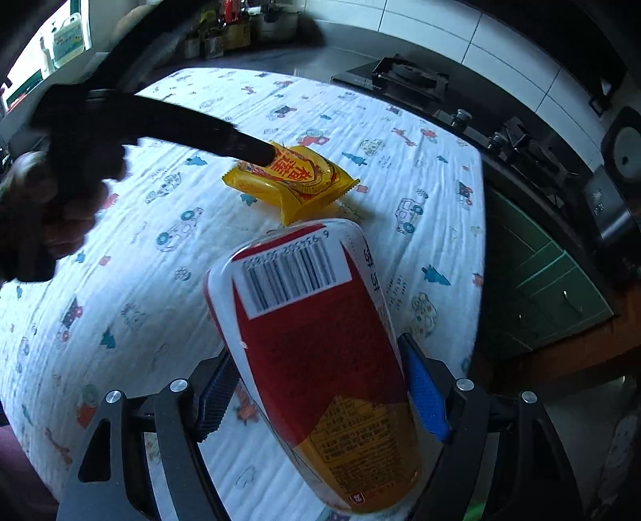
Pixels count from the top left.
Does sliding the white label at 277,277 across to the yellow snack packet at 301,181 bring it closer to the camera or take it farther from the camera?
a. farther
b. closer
a

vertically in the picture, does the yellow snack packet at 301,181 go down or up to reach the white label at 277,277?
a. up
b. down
b

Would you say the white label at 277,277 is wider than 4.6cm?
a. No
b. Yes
a

